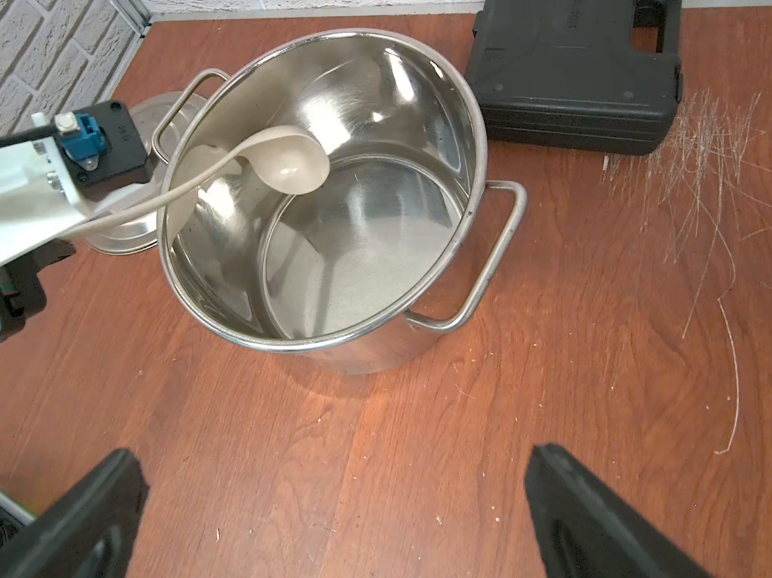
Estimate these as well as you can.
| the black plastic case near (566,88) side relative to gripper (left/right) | right |
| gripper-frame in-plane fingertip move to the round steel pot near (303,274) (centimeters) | 4.3 to the left, 15.1 down |
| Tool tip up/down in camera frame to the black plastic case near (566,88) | up |
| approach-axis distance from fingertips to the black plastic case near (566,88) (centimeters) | 34.9 |
